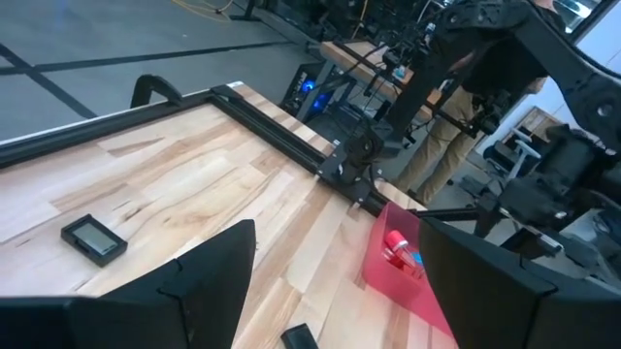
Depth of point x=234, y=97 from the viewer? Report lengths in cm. 78.7 cm
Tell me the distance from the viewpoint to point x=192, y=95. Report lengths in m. 0.696 m
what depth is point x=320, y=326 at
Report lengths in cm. 43.9 cm
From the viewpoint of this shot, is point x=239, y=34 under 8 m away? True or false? True
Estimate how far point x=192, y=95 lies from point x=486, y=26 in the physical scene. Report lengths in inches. 22.8 in
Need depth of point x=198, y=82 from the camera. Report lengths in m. 2.735 m
